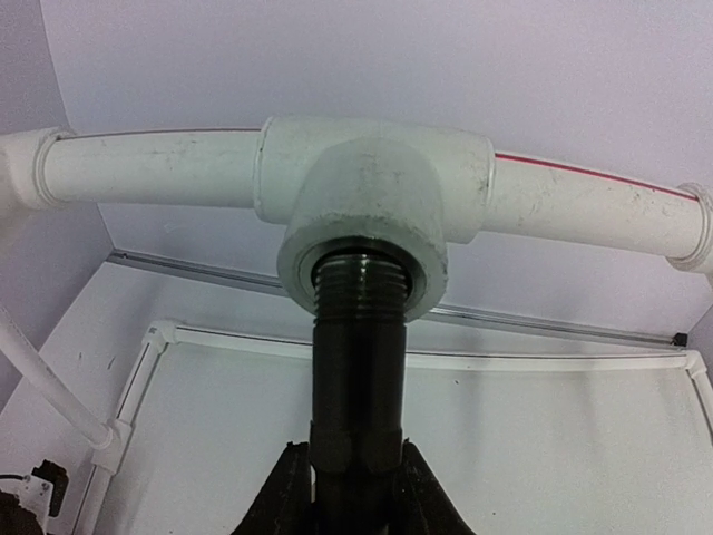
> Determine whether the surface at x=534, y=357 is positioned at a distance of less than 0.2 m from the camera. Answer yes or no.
No
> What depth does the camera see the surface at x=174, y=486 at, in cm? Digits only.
36.1
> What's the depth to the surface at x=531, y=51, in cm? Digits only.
32.9
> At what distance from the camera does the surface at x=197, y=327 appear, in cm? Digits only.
52.7
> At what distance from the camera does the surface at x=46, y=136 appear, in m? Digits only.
0.111
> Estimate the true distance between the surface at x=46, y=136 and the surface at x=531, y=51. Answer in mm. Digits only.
419
